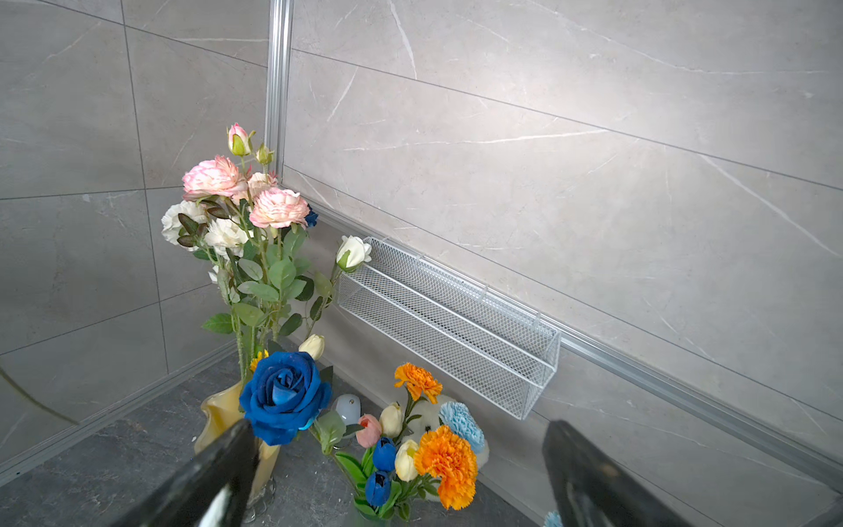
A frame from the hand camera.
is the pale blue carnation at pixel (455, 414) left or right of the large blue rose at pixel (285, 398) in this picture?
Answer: right
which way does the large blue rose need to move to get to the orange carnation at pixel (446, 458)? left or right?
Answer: right
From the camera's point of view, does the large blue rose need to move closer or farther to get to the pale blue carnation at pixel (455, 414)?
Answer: farther
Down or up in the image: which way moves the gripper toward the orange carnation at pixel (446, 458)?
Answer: down
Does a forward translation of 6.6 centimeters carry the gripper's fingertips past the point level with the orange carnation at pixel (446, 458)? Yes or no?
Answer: no
